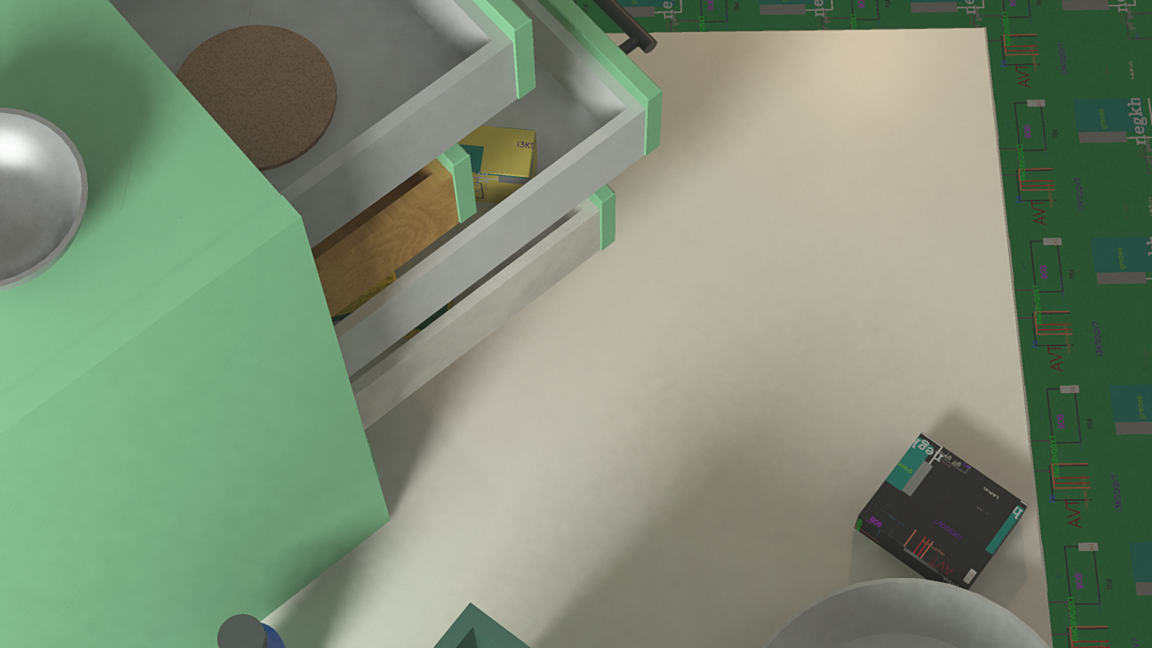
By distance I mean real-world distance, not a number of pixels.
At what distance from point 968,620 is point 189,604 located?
20.43 inches

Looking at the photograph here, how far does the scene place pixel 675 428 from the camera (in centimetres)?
147.7

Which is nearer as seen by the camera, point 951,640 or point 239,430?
point 239,430

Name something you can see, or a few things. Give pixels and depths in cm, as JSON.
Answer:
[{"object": "coaster", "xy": [263, 90], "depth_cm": 114.8}]

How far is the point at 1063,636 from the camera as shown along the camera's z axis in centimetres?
225.0

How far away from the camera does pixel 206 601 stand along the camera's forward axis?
1323mm

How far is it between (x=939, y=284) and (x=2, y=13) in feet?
2.419

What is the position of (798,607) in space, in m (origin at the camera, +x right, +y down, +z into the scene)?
(0.154, 0.197, 1.421)

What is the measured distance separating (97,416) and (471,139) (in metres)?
0.360

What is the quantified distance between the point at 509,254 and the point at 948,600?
1.251ft

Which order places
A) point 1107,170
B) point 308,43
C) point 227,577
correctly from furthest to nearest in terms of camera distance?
point 1107,170 > point 227,577 > point 308,43

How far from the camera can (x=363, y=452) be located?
1.318 meters

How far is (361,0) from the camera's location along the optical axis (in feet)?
3.861

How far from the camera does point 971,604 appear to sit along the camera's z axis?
1.381 metres

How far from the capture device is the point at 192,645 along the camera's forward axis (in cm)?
136.5

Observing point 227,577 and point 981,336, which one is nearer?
point 227,577

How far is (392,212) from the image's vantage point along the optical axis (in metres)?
1.159

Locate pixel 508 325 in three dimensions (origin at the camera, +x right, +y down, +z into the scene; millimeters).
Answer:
(-50, 1, 1512)
